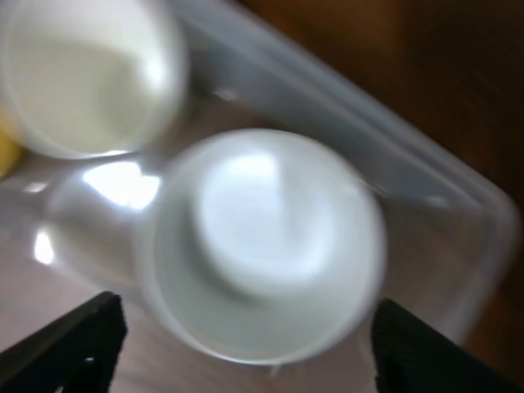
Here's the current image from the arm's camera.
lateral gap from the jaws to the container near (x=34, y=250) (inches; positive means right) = -6
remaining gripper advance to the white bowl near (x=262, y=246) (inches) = 4
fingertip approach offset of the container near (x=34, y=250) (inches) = 5
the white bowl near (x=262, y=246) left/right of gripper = right
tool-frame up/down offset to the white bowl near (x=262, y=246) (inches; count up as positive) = -2
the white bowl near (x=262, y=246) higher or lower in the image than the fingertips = higher
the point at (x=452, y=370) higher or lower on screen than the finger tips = lower
